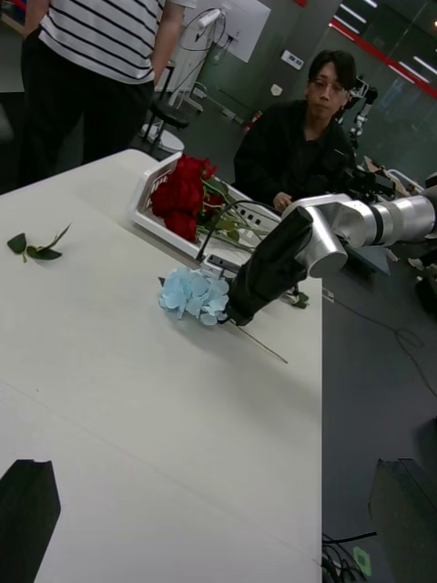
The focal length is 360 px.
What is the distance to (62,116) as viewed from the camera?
1223 mm

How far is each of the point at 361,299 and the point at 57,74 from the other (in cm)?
280.7

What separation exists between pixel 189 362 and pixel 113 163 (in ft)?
2.18

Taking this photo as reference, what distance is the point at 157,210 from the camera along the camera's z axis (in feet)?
2.82

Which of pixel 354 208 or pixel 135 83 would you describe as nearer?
pixel 354 208

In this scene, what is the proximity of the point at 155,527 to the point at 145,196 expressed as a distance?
0.64 metres

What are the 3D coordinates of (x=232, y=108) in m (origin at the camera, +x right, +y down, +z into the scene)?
(0.222, -2.498, 4.844)

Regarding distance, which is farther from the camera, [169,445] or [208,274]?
[208,274]

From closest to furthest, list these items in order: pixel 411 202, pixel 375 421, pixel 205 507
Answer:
pixel 205 507
pixel 411 202
pixel 375 421

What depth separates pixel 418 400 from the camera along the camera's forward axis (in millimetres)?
2372

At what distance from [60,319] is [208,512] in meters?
0.34

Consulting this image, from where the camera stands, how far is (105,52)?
1099 mm

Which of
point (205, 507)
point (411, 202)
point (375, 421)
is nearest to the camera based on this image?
point (205, 507)

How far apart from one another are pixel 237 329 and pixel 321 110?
102.0 centimetres

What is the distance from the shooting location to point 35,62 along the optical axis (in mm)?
1120

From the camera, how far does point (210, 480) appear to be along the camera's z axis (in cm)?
46.5

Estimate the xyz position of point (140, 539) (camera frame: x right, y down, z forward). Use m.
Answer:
(-0.081, 0.266, 0.379)

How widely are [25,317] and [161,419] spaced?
242 millimetres

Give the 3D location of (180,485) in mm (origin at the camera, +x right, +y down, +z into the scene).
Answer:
(-44, 242, 442)

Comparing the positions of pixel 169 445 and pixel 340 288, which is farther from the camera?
pixel 340 288

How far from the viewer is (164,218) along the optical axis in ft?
2.84

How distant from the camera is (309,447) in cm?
59.2

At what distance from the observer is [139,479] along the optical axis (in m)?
0.42
